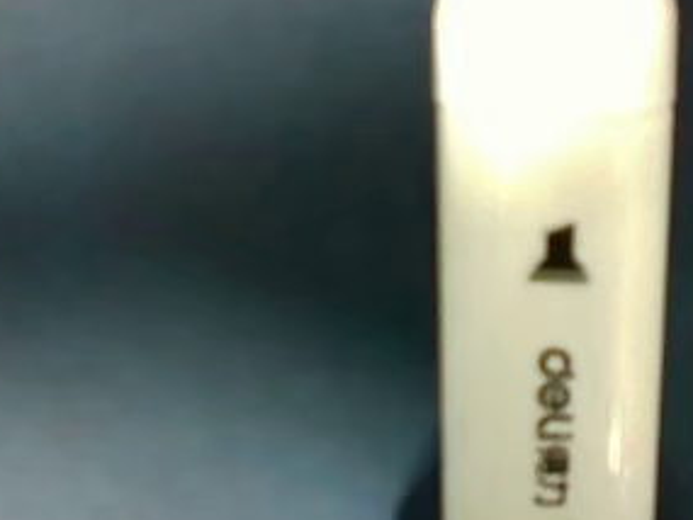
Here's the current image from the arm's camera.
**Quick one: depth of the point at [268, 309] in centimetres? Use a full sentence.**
The depth at the point at [268, 309] is 12.2 cm.

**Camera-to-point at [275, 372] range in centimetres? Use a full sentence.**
From the lens, the point at [275, 372] is about 12.4 cm away.

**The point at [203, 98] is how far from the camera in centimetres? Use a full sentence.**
As far as I can tell, the point at [203, 98] is 11.7 cm from the camera.

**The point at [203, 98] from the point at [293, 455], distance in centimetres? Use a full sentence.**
Going straight from the point at [203, 98] to the point at [293, 455] covers 3.1 cm.

